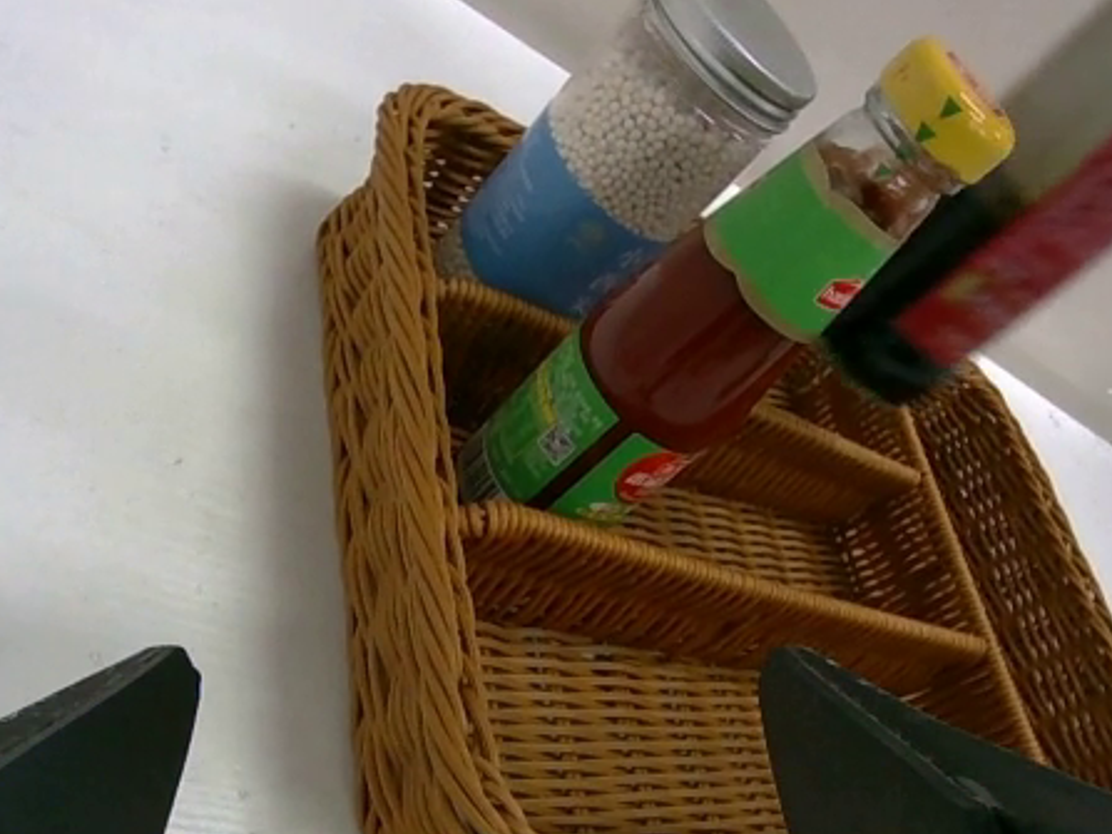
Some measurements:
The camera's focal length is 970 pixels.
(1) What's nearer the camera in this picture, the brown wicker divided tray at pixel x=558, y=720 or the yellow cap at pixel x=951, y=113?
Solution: the yellow cap
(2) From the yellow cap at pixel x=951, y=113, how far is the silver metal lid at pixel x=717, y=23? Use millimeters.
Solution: 84 millimeters
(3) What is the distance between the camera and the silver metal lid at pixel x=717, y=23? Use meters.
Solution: 0.261 meters
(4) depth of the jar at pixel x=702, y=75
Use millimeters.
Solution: 265 millimeters
